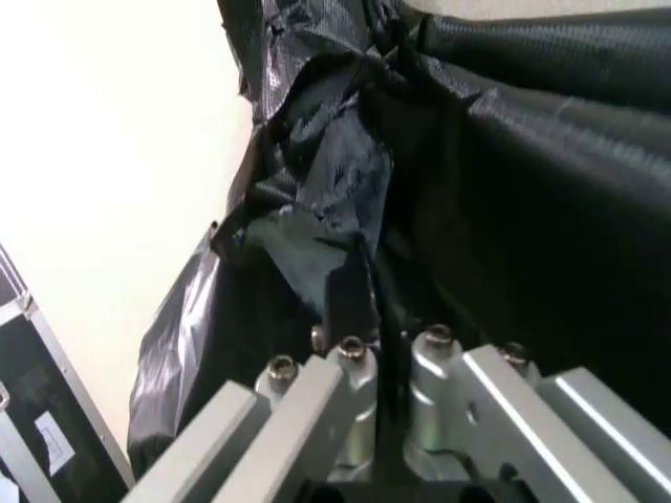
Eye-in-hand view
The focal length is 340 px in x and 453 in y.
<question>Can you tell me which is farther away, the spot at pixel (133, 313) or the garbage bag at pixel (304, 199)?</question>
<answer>The spot at pixel (133, 313)</answer>
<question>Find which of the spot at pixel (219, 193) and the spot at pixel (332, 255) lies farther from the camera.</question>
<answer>The spot at pixel (219, 193)</answer>
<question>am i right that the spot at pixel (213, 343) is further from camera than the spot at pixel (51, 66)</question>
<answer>No</answer>
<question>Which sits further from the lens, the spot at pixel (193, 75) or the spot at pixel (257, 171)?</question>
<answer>The spot at pixel (193, 75)</answer>
